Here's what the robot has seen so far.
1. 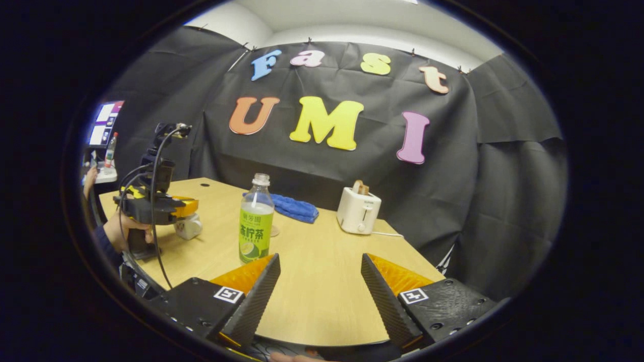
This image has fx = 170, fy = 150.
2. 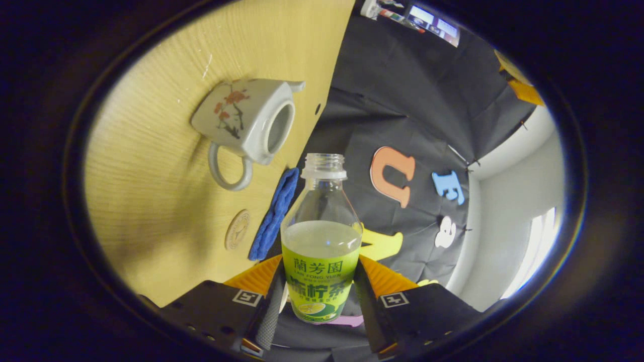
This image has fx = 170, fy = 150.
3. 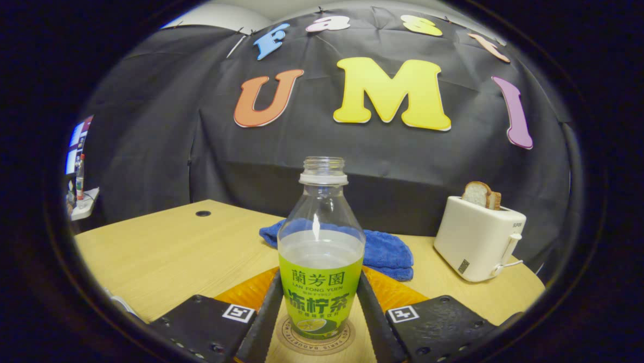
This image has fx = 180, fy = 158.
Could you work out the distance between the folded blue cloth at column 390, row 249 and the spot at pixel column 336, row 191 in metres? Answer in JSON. {"answer_m": 0.298}
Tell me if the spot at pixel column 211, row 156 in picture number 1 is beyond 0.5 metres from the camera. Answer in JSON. {"answer": true}
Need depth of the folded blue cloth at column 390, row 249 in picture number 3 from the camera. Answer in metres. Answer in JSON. {"answer_m": 0.327}
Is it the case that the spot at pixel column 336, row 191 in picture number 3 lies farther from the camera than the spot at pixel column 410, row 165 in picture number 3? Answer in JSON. {"answer": false}
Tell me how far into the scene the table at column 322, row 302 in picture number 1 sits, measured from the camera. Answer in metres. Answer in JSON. {"answer_m": 0.212}
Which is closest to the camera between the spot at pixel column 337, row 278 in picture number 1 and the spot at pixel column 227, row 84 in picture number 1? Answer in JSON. {"answer": "spot at pixel column 337, row 278 in picture number 1"}
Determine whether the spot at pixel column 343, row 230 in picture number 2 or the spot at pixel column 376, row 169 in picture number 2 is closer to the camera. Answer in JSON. {"answer": "spot at pixel column 343, row 230 in picture number 2"}
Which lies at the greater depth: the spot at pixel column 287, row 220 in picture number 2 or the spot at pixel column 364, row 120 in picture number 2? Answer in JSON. {"answer": "spot at pixel column 364, row 120 in picture number 2"}
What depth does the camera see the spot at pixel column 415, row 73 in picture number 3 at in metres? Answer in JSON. {"answer_m": 0.399}
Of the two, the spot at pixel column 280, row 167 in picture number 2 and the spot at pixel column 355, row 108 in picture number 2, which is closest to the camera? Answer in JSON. {"answer": "spot at pixel column 280, row 167 in picture number 2"}
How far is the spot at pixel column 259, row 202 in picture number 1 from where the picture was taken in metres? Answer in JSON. {"answer_m": 0.262}
